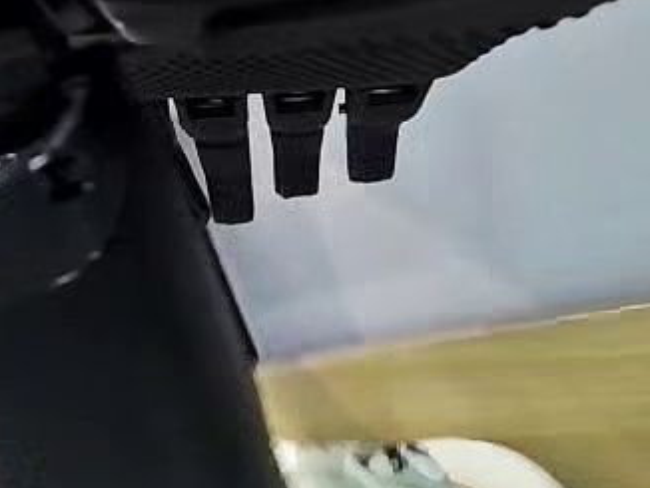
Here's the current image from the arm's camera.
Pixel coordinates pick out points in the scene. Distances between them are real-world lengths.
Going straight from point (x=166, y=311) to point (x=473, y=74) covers 15.5 cm.
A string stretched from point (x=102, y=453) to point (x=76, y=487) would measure 0.5 cm.
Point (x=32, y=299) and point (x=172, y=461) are 2.4 cm apart.
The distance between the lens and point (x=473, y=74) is 19.0 cm.
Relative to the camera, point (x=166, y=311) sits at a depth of 5.9 cm.
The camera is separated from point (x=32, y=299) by 5.3 cm.
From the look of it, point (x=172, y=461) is 6.4 cm from the camera.
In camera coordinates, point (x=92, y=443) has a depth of 6.0 cm.
